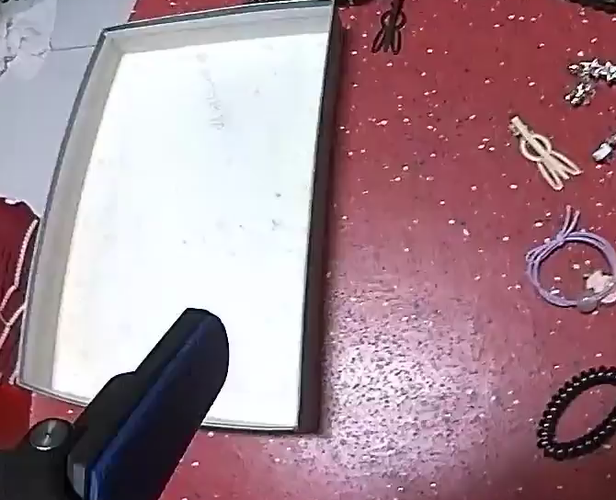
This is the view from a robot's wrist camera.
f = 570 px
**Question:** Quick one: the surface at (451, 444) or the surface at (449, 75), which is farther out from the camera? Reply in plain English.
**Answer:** As for the surface at (449, 75) and the surface at (451, 444), the farther away is the surface at (449, 75).

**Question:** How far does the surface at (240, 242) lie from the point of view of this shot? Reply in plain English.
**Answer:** From the lens, the surface at (240, 242) is about 37.2cm away.

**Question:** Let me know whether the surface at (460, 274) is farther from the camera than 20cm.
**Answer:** Yes

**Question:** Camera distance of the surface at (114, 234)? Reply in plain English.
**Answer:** From the lens, the surface at (114, 234) is about 40.4cm away.

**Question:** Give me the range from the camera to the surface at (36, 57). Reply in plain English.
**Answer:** The surface at (36, 57) appears at a camera distance of 136.7cm.

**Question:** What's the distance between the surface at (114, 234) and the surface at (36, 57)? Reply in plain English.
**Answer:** The actual distance between the surface at (114, 234) and the surface at (36, 57) is close to 124.1cm.

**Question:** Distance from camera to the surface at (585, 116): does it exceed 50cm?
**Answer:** No

